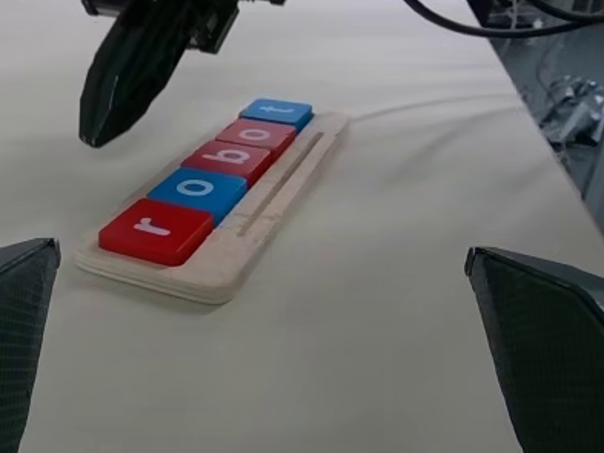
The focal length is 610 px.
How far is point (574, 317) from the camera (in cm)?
7.2
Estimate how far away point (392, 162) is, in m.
0.27
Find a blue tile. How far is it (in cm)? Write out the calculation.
Pixel: (277, 111)
Edge pixels: (250, 105), (310, 119)
Size in pixels = sqrt((310 - 250)**2 + (119 - 105)**2) = 62 px
Real size ~ 2.9 cm
Distance from the camera = focal length * real size / size in pixels = 610 * 2.9 / 62 = 28.5 cm
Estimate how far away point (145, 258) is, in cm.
19.1
